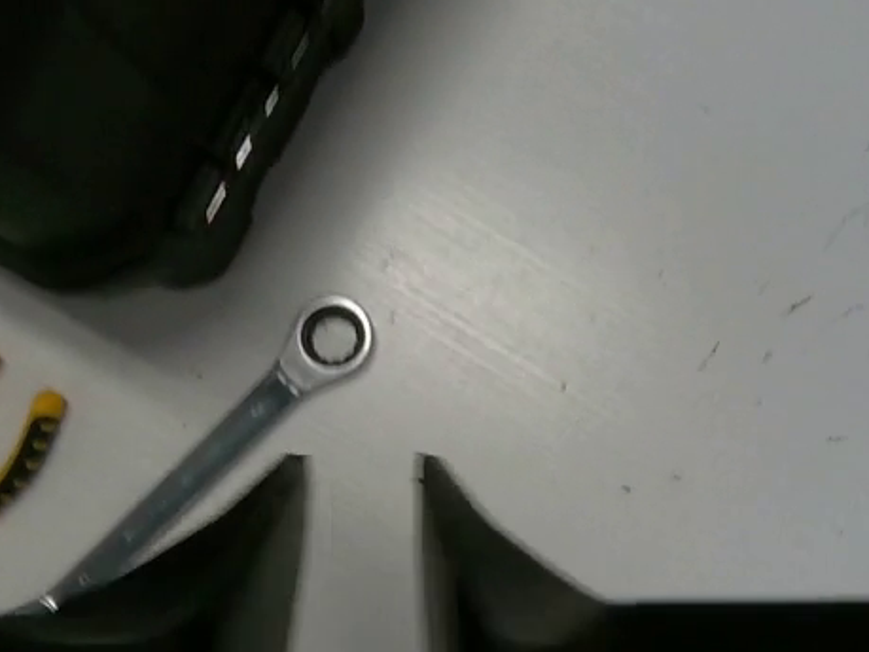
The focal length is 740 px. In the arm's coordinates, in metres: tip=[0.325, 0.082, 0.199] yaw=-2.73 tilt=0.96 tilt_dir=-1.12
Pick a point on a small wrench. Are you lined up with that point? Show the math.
Small wrench: at (303, 370)
Going straight down, the gripper lands at: (402, 458)
Offset right in the image ≈ -0.044 m
Offset up in the image ≈ 0.038 m
Image right, in the arm's axes = (cos(yaw), sin(yaw)) = (cos(-2.73), sin(-2.73)) = (-0.916, -0.400)
Image up, in the arm's axes = (-sin(yaw), cos(yaw)) = (0.400, -0.916)
Move = offset right × image right + offset up × image up = -0.044 × (-0.916, -0.400) + 0.038 × (0.400, -0.916) = (0.056, -0.017) m
New position = tip + move = (0.325, 0.082) + (0.056, -0.017) = (0.381, 0.065) m
Length of the move = √(0.056² + (-0.017)²) = 0.059 m
Lined up (within 0.02 m)? 0.059 ≥ 0.02, so no
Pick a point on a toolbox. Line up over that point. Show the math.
Toolbox: at (76, 95)
Going straight down, the gripper lands at: (402, 458)
Offset right in the image ≈ -0.072 m
Offset up in the image ≈ 0.088 m
Image right, in the arm's axes = (cos(yaw), sin(yaw)) = (cos(-2.73), sin(-2.73)) = (-0.916, -0.400)
Image up, in the arm's axes = (-sin(yaw), cos(yaw)) = (0.400, -0.916)
Move = offset right × image right + offset up × image up = -0.072 × (-0.916, -0.400) + 0.088 × (0.400, -0.916) = (0.101, -0.052) m
New position = tip + move = (0.325, 0.082) + (0.101, -0.052) = (0.426, 0.030) m
Length of the move = √(0.101² + (-0.052)²) = 0.114 m
Lined up before the move (within 0.02 m)? 0.114 ≥ 0.02, so no
